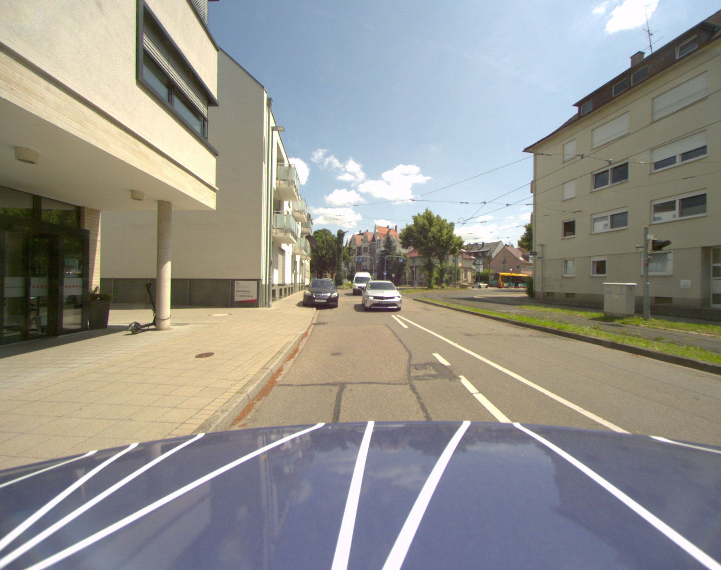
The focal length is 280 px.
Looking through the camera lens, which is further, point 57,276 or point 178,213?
point 178,213

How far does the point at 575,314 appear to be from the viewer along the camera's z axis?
10.3 metres

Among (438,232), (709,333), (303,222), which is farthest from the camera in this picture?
(438,232)

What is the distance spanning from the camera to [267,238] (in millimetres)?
13871

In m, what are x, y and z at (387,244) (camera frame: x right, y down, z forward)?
(7.16, -10.60, 73.49)

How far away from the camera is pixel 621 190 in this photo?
17.4 metres

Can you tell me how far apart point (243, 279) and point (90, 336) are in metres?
6.59

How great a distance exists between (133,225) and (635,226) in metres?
29.0

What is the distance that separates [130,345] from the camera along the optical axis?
6.42 metres

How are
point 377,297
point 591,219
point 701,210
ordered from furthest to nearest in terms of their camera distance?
point 591,219 > point 701,210 > point 377,297

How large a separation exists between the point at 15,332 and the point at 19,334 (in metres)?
0.76

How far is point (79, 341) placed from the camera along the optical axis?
678cm

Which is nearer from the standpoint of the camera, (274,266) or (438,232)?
(274,266)

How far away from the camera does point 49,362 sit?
5.14 metres

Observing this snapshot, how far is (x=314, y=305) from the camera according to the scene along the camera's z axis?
14.3m

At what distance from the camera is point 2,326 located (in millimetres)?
6765

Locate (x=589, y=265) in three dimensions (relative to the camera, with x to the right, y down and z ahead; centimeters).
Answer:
(1638, -138, 1956)

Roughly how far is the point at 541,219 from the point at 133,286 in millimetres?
29318

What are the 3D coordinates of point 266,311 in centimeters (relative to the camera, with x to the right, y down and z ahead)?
(-432, 121, 1321)

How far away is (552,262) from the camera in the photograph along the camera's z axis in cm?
2261

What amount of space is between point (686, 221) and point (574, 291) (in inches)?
302

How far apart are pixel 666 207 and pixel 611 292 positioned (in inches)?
401

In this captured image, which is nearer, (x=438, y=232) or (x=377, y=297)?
(x=377, y=297)
